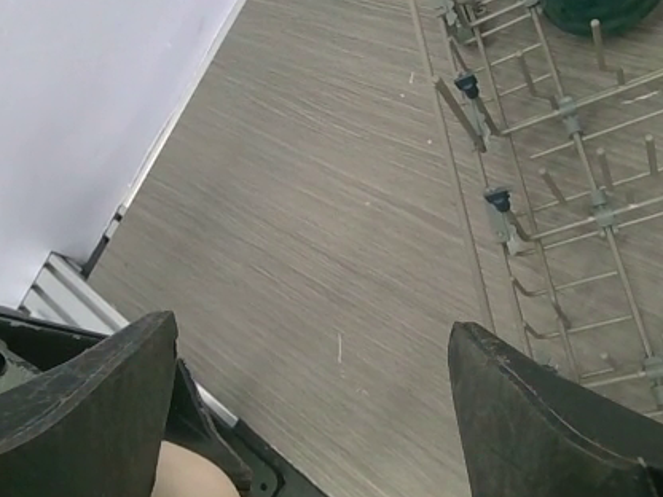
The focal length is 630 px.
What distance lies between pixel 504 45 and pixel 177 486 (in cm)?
44.9

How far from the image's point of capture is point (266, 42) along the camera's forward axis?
64.6cm

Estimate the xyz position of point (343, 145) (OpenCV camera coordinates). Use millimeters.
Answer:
(11, -92, 562)

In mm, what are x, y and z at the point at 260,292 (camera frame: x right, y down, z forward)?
(-64, 40, 562)

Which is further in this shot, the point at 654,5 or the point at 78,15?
the point at 78,15

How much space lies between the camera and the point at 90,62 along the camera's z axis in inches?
25.86

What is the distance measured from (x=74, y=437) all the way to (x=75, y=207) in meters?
0.684

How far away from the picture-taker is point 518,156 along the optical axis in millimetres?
480

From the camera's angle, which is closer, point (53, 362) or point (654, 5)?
point (53, 362)

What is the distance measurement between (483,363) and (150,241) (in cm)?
57.5

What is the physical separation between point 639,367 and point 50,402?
0.395m

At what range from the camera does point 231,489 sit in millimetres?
137

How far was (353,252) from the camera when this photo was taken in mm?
527

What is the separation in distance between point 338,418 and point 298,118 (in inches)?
11.07

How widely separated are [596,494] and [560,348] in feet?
1.249

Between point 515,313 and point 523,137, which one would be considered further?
point 523,137

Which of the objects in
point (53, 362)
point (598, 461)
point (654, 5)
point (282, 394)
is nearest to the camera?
point (598, 461)

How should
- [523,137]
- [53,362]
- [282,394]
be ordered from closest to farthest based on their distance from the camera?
[53,362]
[523,137]
[282,394]

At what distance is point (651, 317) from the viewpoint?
0.404 m

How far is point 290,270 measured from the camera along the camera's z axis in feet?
1.814

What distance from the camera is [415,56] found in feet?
1.811

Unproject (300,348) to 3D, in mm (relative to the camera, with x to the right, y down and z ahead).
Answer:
(-26, 84, 526)

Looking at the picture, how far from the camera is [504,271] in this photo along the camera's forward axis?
0.453 meters
